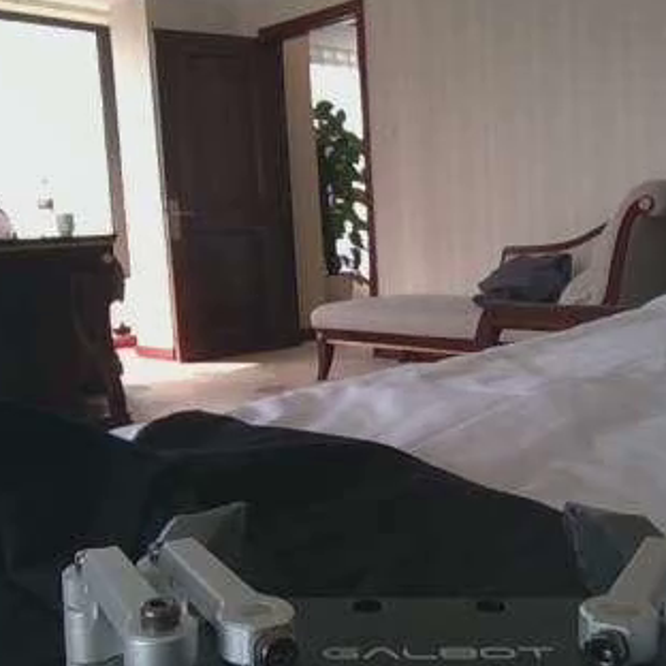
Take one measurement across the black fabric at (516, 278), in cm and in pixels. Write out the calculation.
Real size: about 38.4 cm
Opposite edges: (485, 278), (571, 278)
Apparent size = 571 - 485 = 86 px
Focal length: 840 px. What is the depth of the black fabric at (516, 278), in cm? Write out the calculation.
Distance = focal length * real size / apparent size = 840 * 38.4 / 86 = 375.1 cm
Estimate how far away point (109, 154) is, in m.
5.79
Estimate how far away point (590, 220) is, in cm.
402.4
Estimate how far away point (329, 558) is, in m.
0.43
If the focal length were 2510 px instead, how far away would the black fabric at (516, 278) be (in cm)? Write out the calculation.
Distance = focal length * real size / apparent size = 2510 * 38.4 / 86 = 1120.7 cm
